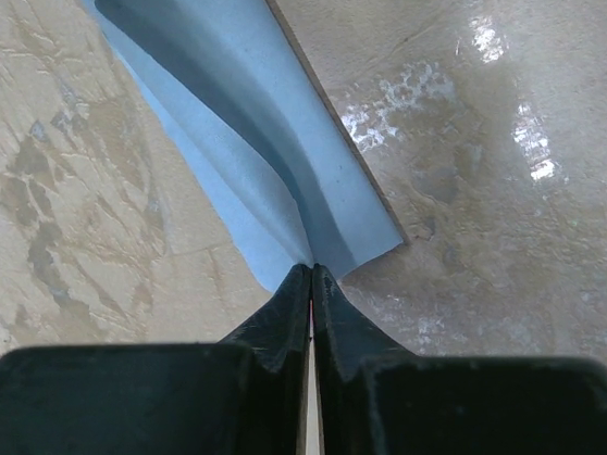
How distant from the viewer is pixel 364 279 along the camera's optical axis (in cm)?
16.6

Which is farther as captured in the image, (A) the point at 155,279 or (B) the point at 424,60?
(A) the point at 155,279

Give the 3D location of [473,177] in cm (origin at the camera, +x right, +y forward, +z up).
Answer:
(5.8, 14.2, 1.7)

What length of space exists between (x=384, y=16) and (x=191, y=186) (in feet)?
0.326

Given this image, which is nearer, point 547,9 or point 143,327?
point 547,9

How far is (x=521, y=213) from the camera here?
14.0 cm

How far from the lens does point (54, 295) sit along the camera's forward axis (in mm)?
227

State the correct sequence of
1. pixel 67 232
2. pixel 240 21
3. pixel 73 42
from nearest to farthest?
pixel 240 21, pixel 73 42, pixel 67 232

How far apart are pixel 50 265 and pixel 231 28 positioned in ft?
0.510

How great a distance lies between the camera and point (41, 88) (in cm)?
19.3

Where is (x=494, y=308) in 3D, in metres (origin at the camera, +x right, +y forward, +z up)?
(0.069, 0.152, -0.029)

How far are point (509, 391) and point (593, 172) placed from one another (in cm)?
12.8

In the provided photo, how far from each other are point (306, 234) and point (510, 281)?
0.074 meters

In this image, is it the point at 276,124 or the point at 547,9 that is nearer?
the point at 547,9

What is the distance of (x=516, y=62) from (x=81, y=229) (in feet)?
0.648

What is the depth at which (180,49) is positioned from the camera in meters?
0.155

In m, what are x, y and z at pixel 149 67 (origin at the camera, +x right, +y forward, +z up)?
(-0.058, 0.162, 0.061)

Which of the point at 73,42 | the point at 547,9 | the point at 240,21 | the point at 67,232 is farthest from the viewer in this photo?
the point at 67,232

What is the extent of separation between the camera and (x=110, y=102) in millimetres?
183

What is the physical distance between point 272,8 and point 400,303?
0.387 ft

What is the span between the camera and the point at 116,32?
162mm

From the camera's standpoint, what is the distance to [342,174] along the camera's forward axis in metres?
0.154

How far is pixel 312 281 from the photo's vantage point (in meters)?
0.127
